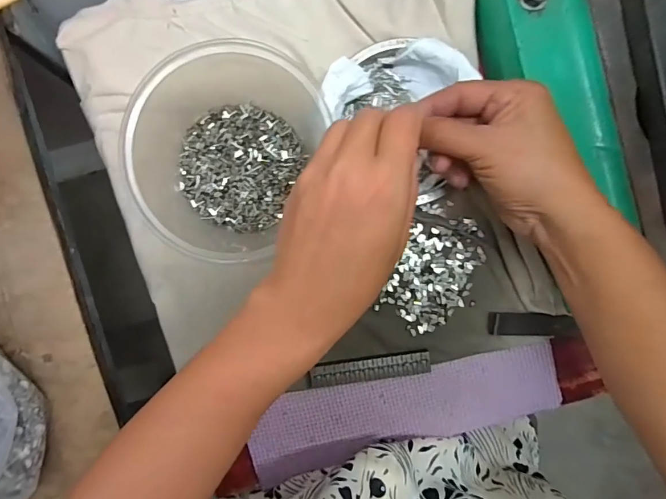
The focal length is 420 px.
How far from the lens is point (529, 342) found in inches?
14.37

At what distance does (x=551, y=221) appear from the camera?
26.1cm

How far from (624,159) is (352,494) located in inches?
11.66

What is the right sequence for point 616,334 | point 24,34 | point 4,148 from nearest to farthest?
point 616,334
point 4,148
point 24,34

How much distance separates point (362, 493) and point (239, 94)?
30.7cm

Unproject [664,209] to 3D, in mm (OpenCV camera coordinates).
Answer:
(223, -27, 303)

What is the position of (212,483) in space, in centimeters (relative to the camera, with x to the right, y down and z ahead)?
(-7.4, 14.4, 24.7)

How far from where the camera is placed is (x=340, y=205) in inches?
7.97

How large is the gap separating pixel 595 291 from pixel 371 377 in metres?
0.170

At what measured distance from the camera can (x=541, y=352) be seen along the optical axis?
0.368 meters

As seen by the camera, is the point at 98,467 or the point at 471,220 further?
the point at 471,220

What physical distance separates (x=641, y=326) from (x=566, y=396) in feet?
0.517

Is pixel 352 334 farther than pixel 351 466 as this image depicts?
Yes

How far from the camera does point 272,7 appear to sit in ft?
1.128

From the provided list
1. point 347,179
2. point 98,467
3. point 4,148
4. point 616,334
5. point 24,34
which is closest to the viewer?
point 347,179

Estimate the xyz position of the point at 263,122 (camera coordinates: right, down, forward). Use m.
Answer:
(-0.057, -0.100, 0.332)

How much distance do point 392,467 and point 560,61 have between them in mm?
310

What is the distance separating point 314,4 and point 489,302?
28.1 centimetres

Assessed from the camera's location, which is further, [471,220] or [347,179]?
[471,220]

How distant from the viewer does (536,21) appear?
30.9 centimetres

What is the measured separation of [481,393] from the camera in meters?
0.367

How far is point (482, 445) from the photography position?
418 millimetres

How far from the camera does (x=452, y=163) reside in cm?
28.4
